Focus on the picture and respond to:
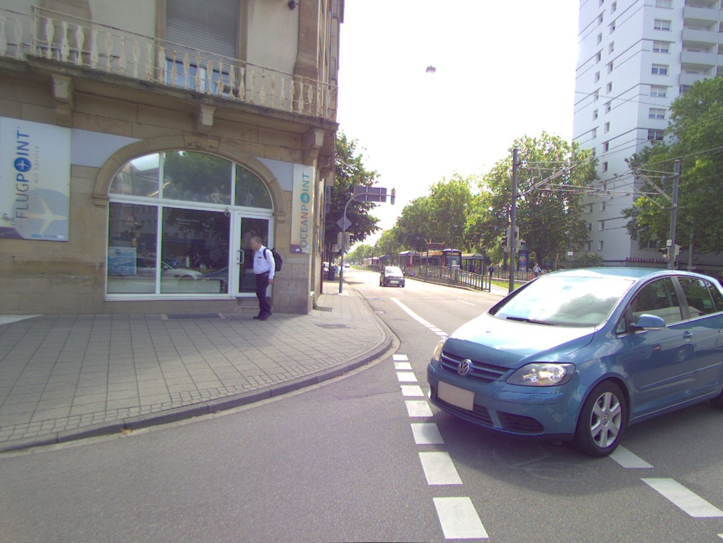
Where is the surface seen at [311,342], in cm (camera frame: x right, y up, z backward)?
(-89, -121, -798)

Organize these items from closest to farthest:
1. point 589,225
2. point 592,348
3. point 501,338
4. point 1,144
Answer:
1. point 592,348
2. point 501,338
3. point 1,144
4. point 589,225

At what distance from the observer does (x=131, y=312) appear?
9883 mm

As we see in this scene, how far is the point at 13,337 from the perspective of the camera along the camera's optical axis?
23.2ft

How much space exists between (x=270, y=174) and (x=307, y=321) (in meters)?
3.69

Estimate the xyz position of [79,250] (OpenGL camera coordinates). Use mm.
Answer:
(-5827, 402, -9499)

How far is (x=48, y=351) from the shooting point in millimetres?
6411

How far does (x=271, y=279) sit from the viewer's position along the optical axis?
33.4 ft

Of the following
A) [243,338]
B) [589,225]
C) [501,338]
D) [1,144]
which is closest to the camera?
[501,338]

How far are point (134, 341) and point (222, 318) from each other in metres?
2.53

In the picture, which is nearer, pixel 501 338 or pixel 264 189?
pixel 501 338

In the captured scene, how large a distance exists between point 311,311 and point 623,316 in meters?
9.17

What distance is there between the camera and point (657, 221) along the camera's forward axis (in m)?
42.9

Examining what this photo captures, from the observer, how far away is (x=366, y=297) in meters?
19.7

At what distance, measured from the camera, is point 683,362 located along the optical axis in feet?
13.9

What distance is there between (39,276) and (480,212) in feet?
213

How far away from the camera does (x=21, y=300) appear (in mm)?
9070

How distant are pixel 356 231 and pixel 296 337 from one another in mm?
36620

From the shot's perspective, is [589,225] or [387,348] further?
[589,225]

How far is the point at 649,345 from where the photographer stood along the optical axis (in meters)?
4.02

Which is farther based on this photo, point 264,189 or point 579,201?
point 579,201

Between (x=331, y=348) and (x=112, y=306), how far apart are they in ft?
17.7

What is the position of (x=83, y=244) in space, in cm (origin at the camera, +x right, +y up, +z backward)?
(-576, 54, -954)
